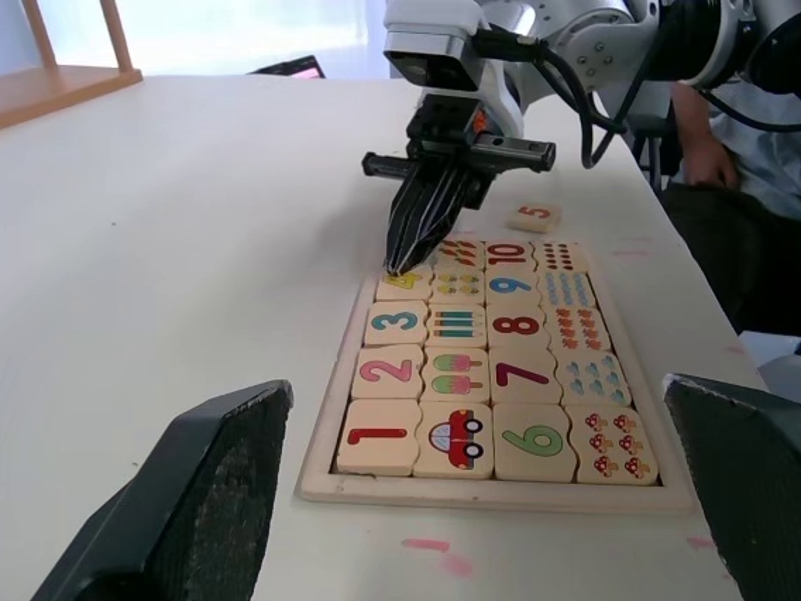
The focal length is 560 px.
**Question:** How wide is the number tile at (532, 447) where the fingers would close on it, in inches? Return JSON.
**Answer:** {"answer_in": 1.1}

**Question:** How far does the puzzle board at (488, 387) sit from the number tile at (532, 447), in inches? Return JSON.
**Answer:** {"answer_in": 1.4}

